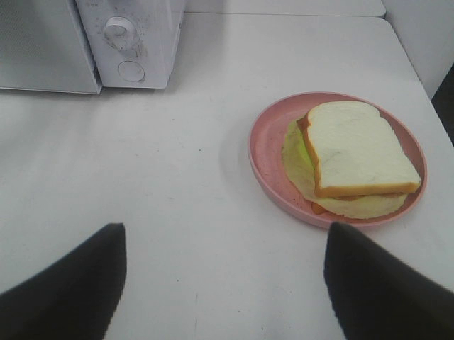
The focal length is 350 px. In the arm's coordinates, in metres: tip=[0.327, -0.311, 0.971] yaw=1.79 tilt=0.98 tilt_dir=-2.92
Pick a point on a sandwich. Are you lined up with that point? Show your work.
Sandwich: at (345, 161)
Going straight down, the gripper lands: below the picture
Error right in the picture: about 0.135 m
Error up in the picture: about 0.176 m
Picture right, in the arm's axes = (cos(yaw), sin(yaw)) = (cos(1.79), sin(1.79)) = (-0.217, 0.976)
Picture up, in the arm's axes = (-sin(yaw), cos(yaw)) = (-0.976, -0.217)
Move = error right * picture right + error up * picture up = 0.135 * (-0.217, 0.976) + 0.176 * (-0.976, -0.217) = (-0.201, 0.094) m
Goal = tip + move = (0.327, -0.311) + (-0.201, 0.094) = (0.126, -0.217) m
Length of the move = sqrt((-0.201)^2 + 0.094^2) = 0.222 m
Lined up (within 0.02 m)? 0.222 >= 0.02, so no
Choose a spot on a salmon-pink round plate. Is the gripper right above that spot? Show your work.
Salmon-pink round plate: at (268, 130)
Going straight down, the gripper lands: below the picture
Error right in the picture: about 0.062 m
Error up in the picture: about 0.257 m
Picture right, in the arm's axes = (cos(yaw), sin(yaw)) = (cos(1.79), sin(1.79)) = (-0.217, 0.976)
Picture up, in the arm's axes = (-sin(yaw), cos(yaw)) = (-0.976, -0.217)
Move = error right * picture right + error up * picture up = 0.062 * (-0.217, 0.976) + 0.257 * (-0.976, -0.217) = (-0.264, 0.005) m
Goal = tip + move = (0.327, -0.311) + (-0.264, 0.005) = (0.063, -0.306) m
Length of the move = sqrt((-0.264)^2 + 0.005^2) = 0.264 m
Lined up (within 0.02 m)? 0.264 >= 0.02, so no
